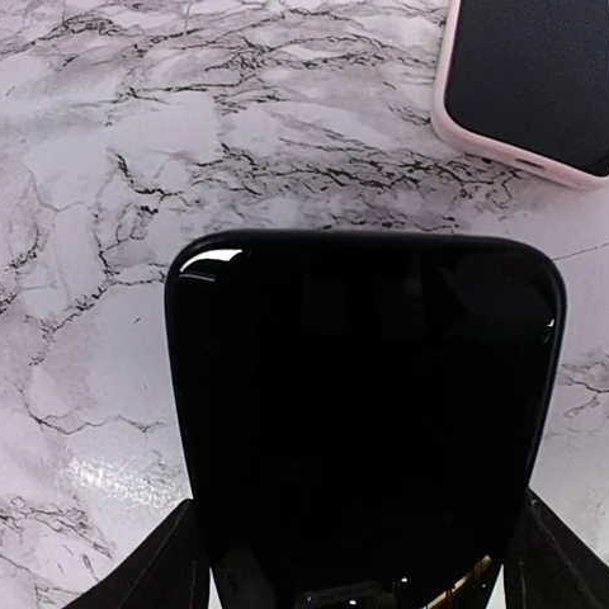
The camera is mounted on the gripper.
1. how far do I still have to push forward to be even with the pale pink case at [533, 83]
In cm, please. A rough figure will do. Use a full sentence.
The fingertips would come level with the pale pink case at [533, 83] after a forward move of 10 centimetres.
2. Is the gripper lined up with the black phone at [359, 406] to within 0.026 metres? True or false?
False.
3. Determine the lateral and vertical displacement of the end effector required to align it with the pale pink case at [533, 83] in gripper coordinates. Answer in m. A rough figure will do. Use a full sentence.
To center the pale pink case at [533, 83] on the tool axis, the gripper moves 0.07 metres right and 0.10 metres up.
